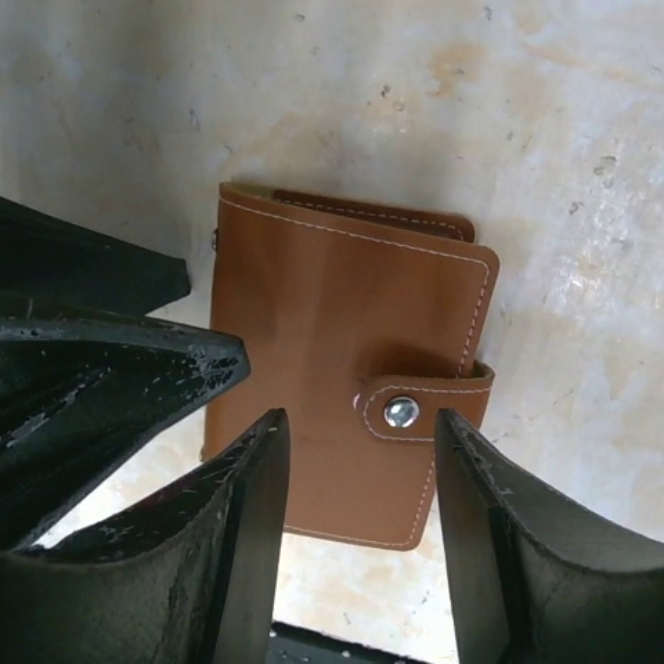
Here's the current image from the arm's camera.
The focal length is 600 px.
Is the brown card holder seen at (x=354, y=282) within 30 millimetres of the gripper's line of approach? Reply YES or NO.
YES
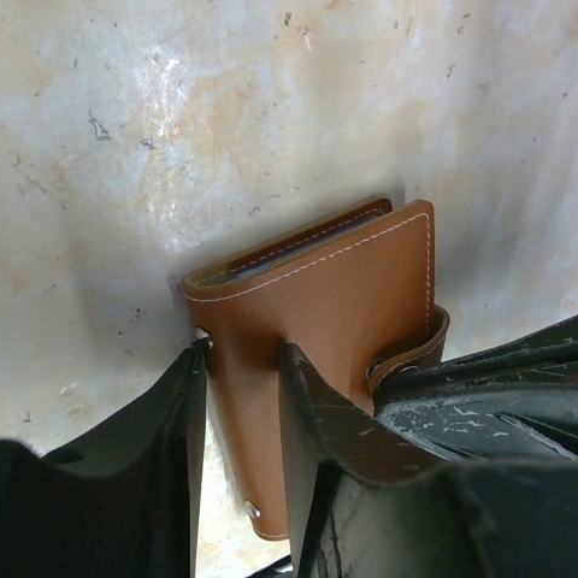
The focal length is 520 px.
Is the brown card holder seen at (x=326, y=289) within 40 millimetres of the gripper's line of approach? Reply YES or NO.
YES
